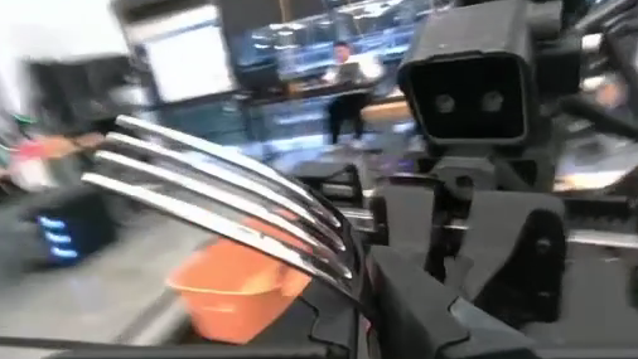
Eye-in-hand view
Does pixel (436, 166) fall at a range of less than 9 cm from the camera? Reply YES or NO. NO.
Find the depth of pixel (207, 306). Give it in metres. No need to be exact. Maybe 0.42 m.
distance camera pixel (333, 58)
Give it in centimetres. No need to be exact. The depth is 397 cm.
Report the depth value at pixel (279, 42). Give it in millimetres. Its depth is about 4039 mm.
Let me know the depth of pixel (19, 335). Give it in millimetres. Pixel (19, 335) sits about 2077 mm away.
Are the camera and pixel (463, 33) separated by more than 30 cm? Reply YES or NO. NO.
